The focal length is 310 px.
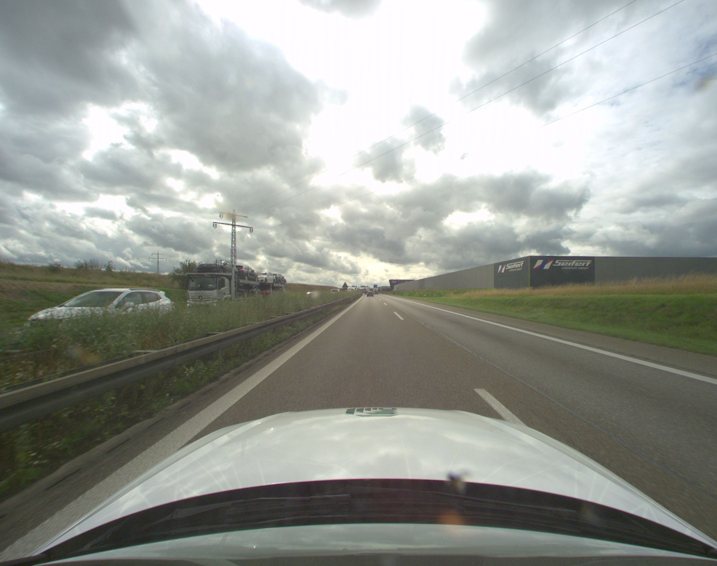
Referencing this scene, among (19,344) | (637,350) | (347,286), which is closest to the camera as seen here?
(19,344)

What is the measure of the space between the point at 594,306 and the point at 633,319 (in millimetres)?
3141

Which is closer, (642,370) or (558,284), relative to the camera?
(642,370)

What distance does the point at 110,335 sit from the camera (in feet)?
16.9

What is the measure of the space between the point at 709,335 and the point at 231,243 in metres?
61.1

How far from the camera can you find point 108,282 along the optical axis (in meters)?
28.1

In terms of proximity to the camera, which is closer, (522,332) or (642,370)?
(642,370)

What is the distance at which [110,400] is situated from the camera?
142 inches

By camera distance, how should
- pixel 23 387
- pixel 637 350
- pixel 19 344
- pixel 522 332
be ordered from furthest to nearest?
pixel 522 332 > pixel 637 350 > pixel 19 344 > pixel 23 387

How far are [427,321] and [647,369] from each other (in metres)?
9.65

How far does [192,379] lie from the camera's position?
5066 mm

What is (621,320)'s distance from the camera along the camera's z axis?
12.6 metres

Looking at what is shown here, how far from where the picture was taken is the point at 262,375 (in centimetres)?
579

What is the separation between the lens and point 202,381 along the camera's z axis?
5.27 meters

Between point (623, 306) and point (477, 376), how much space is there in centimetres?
1286

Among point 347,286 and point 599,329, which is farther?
point 347,286

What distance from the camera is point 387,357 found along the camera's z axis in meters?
7.07

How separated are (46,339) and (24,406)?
2.85 meters

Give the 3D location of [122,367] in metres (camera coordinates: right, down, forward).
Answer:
(-2.75, 0.98, 3.71)

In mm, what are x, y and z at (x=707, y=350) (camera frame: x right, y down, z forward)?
(8524, 1617, 7352)

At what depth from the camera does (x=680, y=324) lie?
408 inches

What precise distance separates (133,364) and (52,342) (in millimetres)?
2139

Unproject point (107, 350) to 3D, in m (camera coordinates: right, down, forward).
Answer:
(-3.32, 0.89, 4.23)
